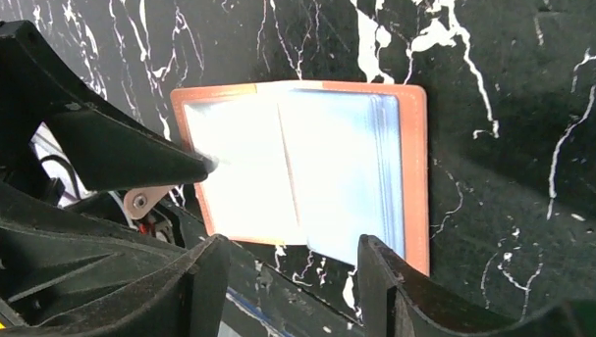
**camera to the spot at pixel 157,49 distance pls**
31.9 cm

**What's the camera depth reading for the spot at pixel 143,4?**
30.9 cm

**From this vantage point, how far off is the spot at pixel 146,55?**
33.4 cm

**Depth of the spot at pixel 280,106 minus depth of the spot at pixel 587,219?**
7.5 cm

**I'd like to know the distance between the spot at pixel 587,219 and the spot at pixel 280,106.**
15.0 cm

**Quick sanity check: the spot at pixel 563,282 more than 24 cm out from the camera?**
No

**What distance separates the spot at pixel 260,71 from the camera?**
25.0 cm

